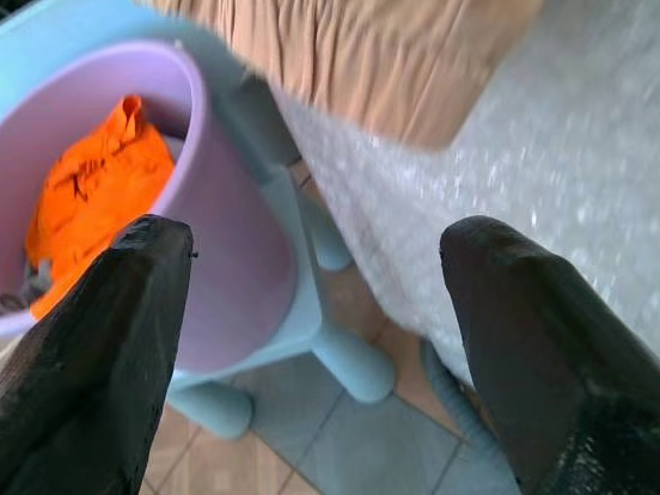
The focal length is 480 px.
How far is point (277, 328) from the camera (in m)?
0.561
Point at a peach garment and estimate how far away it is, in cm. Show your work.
Pixel: (107, 181)
Edges: (28, 260), (157, 130)
Span in the image = sqrt((157 - 28)^2 + (260 - 130)^2) = 183 px
True span: about 20.4 cm
Distance = focal length * true span / span in the image = 480 * 20.4 / 183 = 53.5 cm
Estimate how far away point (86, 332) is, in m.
0.062
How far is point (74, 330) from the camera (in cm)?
6.2
